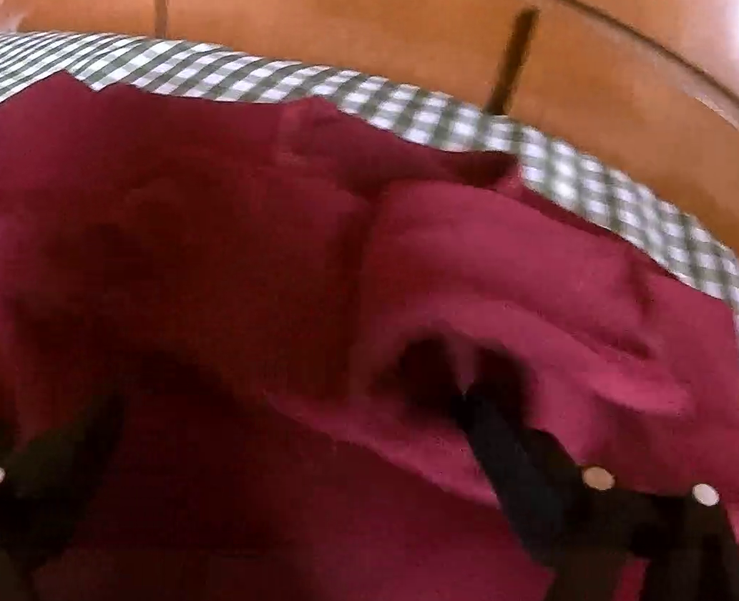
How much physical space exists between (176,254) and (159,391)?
0.181 feet

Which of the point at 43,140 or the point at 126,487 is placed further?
the point at 43,140

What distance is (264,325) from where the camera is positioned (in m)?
0.147

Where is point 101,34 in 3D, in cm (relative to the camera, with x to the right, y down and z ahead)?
(-29.1, -30.1, 36.1)

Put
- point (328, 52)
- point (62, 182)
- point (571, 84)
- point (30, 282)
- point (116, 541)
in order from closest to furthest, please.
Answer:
point (116, 541) → point (30, 282) → point (62, 182) → point (571, 84) → point (328, 52)

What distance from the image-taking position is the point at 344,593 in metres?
0.106

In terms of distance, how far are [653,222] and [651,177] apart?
8.0 cm

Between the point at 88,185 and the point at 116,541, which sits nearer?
the point at 116,541

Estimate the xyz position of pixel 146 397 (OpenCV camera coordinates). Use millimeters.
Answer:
(-71, 33, 127)

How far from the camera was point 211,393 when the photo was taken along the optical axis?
134 millimetres

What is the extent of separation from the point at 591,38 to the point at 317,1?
25.5cm

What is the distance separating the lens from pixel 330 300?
0.157m

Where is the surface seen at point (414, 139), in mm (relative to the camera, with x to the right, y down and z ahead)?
(35, -113, 298)

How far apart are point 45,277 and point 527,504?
0.172m

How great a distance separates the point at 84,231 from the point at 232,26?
0.353 metres

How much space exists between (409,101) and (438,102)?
2.8 centimetres

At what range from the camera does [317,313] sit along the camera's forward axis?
0.153 metres

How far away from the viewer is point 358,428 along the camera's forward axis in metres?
0.135

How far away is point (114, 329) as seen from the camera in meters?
0.134

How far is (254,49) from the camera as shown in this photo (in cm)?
39.8

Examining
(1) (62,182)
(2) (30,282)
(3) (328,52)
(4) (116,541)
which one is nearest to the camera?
(4) (116,541)

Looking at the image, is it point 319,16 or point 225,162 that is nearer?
point 225,162

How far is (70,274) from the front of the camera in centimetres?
13.9
